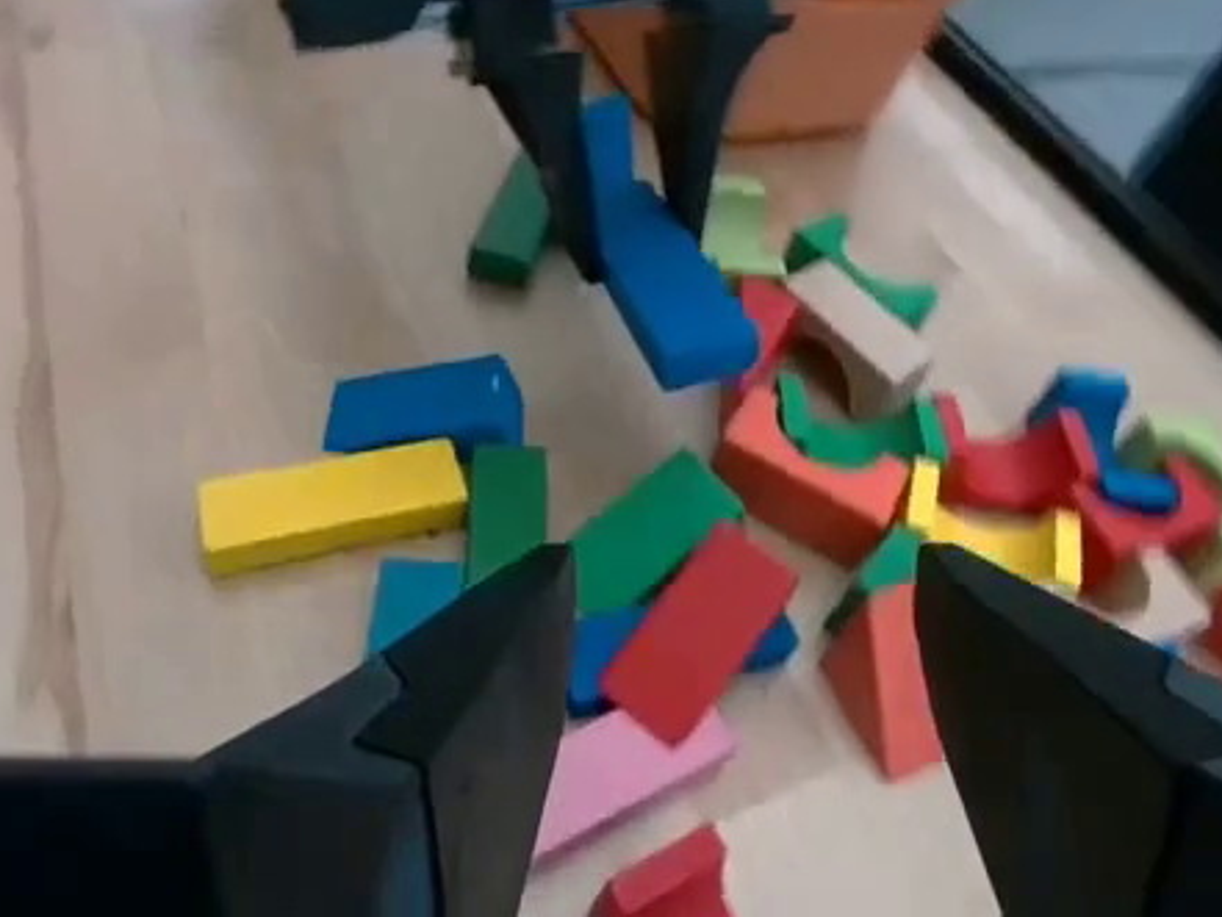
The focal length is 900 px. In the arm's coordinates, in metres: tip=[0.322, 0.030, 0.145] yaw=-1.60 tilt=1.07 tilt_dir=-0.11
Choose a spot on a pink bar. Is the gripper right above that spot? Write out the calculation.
Pink bar: at (619, 766)
Where the gripper would land: (620, 861)
Offset right in the picture: about 0.000 m
Offset up in the picture: about 0.027 m
Picture right, in the arm's axes = (cos(yaw), sin(yaw)) = (cos(-1.60), sin(-1.60)) = (-0.029, -1.000)
Picture up, in the arm's axes = (-sin(yaw), cos(yaw)) = (1.000, -0.029)
Move = offset right * picture right + offset up * picture up = 0.000 * (-0.029, -1.000) + 0.027 * (1.000, -0.029) = (0.027, -0.001) m
New position = tip + move = (0.322, 0.030) + (0.027, -0.001) = (0.349, 0.029) m
Distance to move = sqrt(0.027^2 + (-0.001)^2) = 0.027 m
Lined up (within 0.02 m)? 0.027 >= 0.02, so no
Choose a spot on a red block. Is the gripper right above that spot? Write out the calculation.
Red block: at (719, 608)
Where the gripper would land: (620, 861)
Offset right in the picture: about 0.026 m
Offset up in the picture: about 0.068 m
Picture right, in the arm's axes = (cos(yaw), sin(yaw)) = (cos(-1.60), sin(-1.60)) = (-0.029, -1.000)
Picture up, in the arm's axes = (-sin(yaw), cos(yaw)) = (1.000, -0.029)
Move = offset right * picture right + offset up * picture up = 0.026 * (-0.029, -1.000) + 0.068 * (1.000, -0.029) = (0.067, -0.028) m
New position = tip + move = (0.322, 0.030) + (0.067, -0.028) = (0.389, 0.002) m
Distance to move = sqrt(0.067^2 + (-0.028)^2) = 0.073 m
Lined up (within 0.02 m)? 0.073 >= 0.02, so no
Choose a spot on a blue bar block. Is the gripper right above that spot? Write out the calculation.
Blue bar block: at (453, 400)
Where the gripper would land: (620, 861)
Offset right in the picture: about -0.059 m
Offset up in the picture: about 0.139 m
Picture right, in the arm's axes = (cos(yaw), sin(yaw)) = (cos(-1.60), sin(-1.60)) = (-0.029, -1.000)
Picture up, in the arm's axes = (-sin(yaw), cos(yaw)) = (1.000, -0.029)
Move = offset right * picture right + offset up * picture up = -0.059 * (-0.029, -1.000) + 0.139 * (1.000, -0.029) = (0.141, 0.055) m
New position = tip + move = (0.322, 0.030) + (0.141, 0.055) = (0.463, 0.085) m
Distance to move = sqrt(0.141^2 + 0.055^2) = 0.151 m
Lined up (within 0.02 m)? 0.151 >= 0.02, so no
